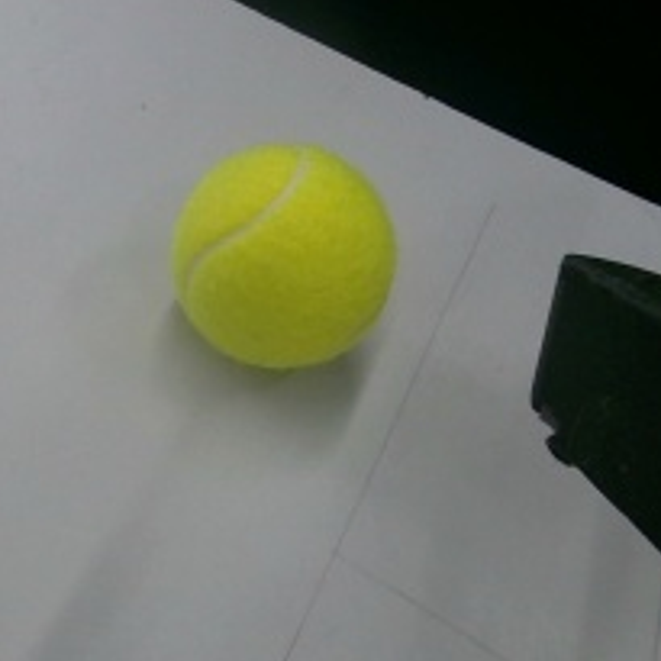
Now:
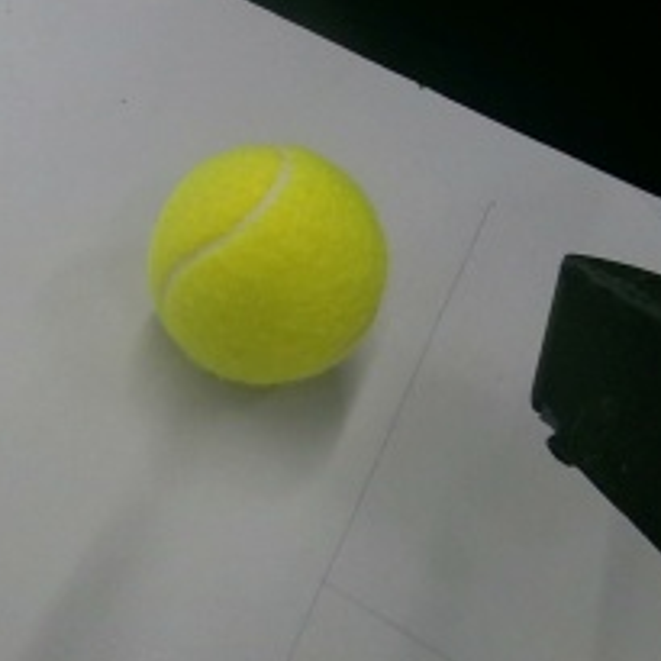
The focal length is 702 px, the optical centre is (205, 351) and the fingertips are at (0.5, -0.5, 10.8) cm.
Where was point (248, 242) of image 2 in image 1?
[269, 231]
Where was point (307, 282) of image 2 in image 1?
[322, 268]
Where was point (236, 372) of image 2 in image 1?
[254, 356]
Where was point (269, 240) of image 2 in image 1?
[288, 229]
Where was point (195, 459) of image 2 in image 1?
[212, 441]
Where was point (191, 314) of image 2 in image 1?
[213, 300]
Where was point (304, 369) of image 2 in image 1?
[318, 353]
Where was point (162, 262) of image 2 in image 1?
[186, 251]
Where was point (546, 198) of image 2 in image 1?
[546, 202]
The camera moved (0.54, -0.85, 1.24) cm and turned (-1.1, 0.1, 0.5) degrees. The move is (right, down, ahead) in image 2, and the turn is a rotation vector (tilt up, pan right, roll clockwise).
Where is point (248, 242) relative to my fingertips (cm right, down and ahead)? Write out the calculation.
Match in image 1: (269, 231)
Lens distortion: small
With the camera's turn undone = (269, 231) rotated by (1.1, -0.1, -0.5) degrees = (267, 217)
Shift in y = 217 - 242 = -25 px
Pixels from centre = 217 - 351 = -134 px
Depth = (focal length · move down - pixels from centre · move ahead) / shift = (702 · (-0.85) - (-134) · 1.24) / (-25) = (-596.7 - (-166.16)) / (-25) = -430.54 / (-25) = 17.2 cm
Right of the camera = (x - centre x) · depth / focal length = (248 - 205) · 17.2 / 702 = 1.1 cm
Down from the camera = (y - centre y) · depth / focal length = (242 - 351) · 17.2 / 702 = -2.7 cm
From the fingertips = (right, down, depth) - fingertips = (1.1, -2.7, 17.2) - (0.5, -0.5, 10.8) = (0.6, -2.2, 6.4) cm
Would the fingertips close on that exact spot? no
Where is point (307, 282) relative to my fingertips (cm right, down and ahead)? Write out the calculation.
Match in image 1: (322, 268)
Lens distortion: small
With the camera's turn undone = (322, 268) rotated by (1.1, -0.1, -0.5) degrees = (320, 253)
Shift in y = 253 - 282 = -29 px
Pixels from centre = 253 - 351 = -98 px
Depth = (focal length · move down - pixels from centre · move ahead) / shift = (702 · (-0.85) - (-98) · 1.24) / (-29) = (-596.7 - (-121.52)) / (-29) = -475.18 / (-29) = 16.4 cm
Right of the camera = (x - centre x) · depth / focal length = (307 - 205) · 16.4 / 702 = 2.4 cm
Down from the camera = (y - centre y) · depth / focal length = (282 - 351) · 16.4 / 702 = -1.6 cm
From the fingertips = (right, down, depth) - fingertips = (2.4, -1.6, 16.4) - (0.5, -0.5, 10.8) = (1.9, -1.1, 5.6) cm
Would the fingertips close on that exact spot? no
